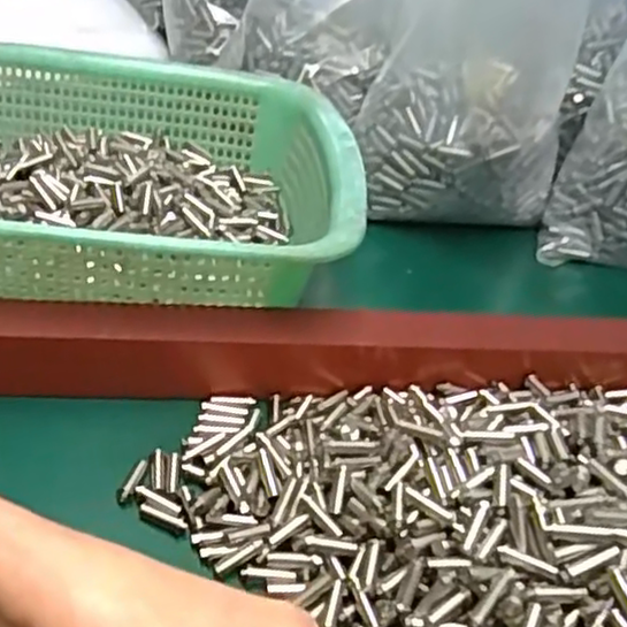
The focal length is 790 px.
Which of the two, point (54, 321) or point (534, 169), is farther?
point (534, 169)

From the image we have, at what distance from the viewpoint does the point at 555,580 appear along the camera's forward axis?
11.16 inches

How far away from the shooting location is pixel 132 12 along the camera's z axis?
2.318 feet

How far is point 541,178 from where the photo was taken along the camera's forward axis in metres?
0.519

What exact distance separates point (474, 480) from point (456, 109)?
0.846ft

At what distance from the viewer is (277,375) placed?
1.236 feet

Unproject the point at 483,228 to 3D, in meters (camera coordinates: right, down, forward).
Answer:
(0.112, -0.057, 0.536)

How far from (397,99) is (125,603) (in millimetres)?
377

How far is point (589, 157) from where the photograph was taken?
0.516 meters

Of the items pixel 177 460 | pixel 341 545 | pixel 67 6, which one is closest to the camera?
pixel 341 545

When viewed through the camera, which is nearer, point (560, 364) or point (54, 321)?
point (54, 321)

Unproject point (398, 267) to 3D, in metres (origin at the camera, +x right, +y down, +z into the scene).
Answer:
(0.052, -0.029, 0.504)

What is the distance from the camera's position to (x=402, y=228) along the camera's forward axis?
20.89 inches

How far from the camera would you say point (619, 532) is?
0.949ft

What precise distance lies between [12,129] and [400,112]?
257 millimetres

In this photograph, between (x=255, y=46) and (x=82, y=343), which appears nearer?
(x=82, y=343)

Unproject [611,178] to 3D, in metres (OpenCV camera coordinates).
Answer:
(0.181, -0.083, 0.502)

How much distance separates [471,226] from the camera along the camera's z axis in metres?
0.533

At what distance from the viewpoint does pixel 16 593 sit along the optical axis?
205 mm

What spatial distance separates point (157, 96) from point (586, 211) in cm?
28.6

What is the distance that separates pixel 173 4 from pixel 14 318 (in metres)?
0.403

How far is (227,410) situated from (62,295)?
0.308 ft

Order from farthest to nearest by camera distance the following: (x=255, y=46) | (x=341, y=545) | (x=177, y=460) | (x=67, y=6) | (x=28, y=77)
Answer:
1. (x=67, y=6)
2. (x=255, y=46)
3. (x=28, y=77)
4. (x=177, y=460)
5. (x=341, y=545)
